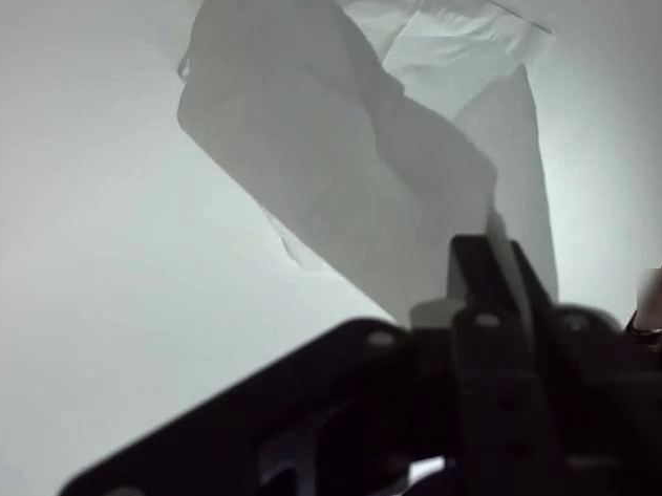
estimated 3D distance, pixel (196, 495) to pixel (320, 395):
2.4 centimetres
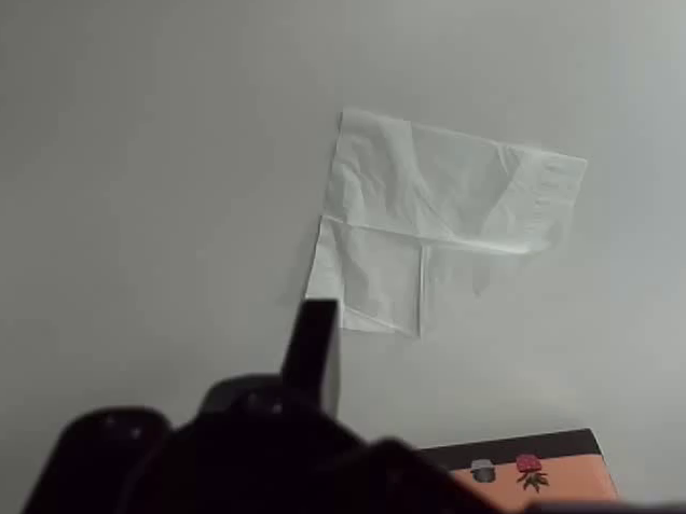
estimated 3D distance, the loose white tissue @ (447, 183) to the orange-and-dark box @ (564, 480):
30.9 centimetres
